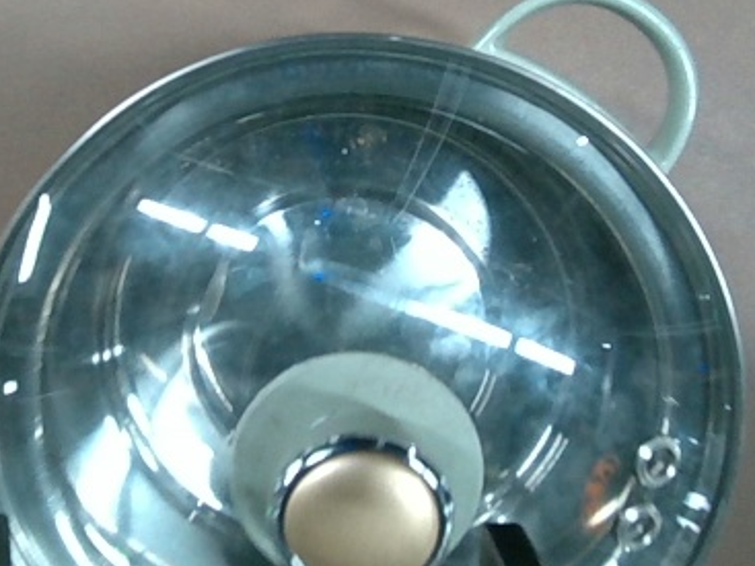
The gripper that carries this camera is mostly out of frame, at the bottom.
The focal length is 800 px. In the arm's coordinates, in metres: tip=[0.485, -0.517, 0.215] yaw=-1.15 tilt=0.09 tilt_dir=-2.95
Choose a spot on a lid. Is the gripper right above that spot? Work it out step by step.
Lid: at (249, 274)
Going straight down, the gripper lands at: (258, 480)
Offset right in the picture ~ -0.012 m
Offset up in the picture ~ 0.026 m
Picture right, in the arm's axes = (cos(yaw), sin(yaw)) = (cos(-1.15), sin(-1.15)) = (0.408, -0.913)
Picture up, in the arm's axes = (-sin(yaw), cos(yaw)) = (0.913, 0.408)
Move = offset right * picture right + offset up * picture up = -0.012 * (0.408, -0.913) + 0.026 * (0.913, 0.408) = (0.019, 0.022) m
Target = tip + move = (0.485, -0.517) + (0.019, 0.022) = (0.504, -0.495) m
Distance to move = sqrt(0.019**2 + 0.022**2) = 0.029 m
Lined up (within 0.02 m)? 0.029 >= 0.02, so no
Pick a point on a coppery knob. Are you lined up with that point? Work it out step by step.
Coppery knob: at (363, 519)
Going straight down, the gripper lands at: (258, 480)
Offset right in the picture ~ 0.025 m
Offset up in the picture ~ -0.003 m
Picture right, in the arm's axes = (cos(yaw), sin(yaw)) = (cos(-1.15), sin(-1.15)) = (0.408, -0.913)
Picture up, in the arm's axes = (-sin(yaw), cos(yaw)) = (0.913, 0.408)
Move = offset right * picture right + offset up * picture up = 0.025 * (0.408, -0.913) + (-0.003) * (0.913, 0.408) = (0.007, -0.024) m
Target = tip + move = (0.485, -0.517) + (0.007, -0.024) = (0.492, -0.541) m
Distance to move = sqrt(0.007**2 + (-0.024)**2) = 0.025 m
Lined up (within 0.02 m)? 0.025 >= 0.02, so no
